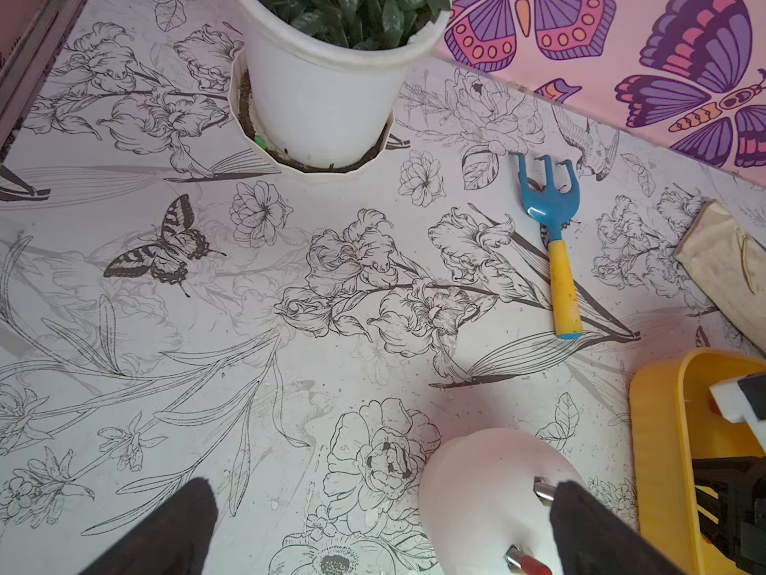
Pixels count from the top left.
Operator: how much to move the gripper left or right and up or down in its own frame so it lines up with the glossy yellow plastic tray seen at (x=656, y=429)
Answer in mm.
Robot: Right: 266 millimeters, then down: 167 millimeters
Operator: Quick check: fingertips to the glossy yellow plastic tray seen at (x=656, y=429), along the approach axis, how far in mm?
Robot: 188 millimeters
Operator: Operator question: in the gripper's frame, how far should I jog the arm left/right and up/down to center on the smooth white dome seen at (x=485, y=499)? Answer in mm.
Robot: Right: 63 millimeters, then down: 114 millimeters
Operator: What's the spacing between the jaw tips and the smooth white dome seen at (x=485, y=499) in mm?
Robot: 154 millimeters
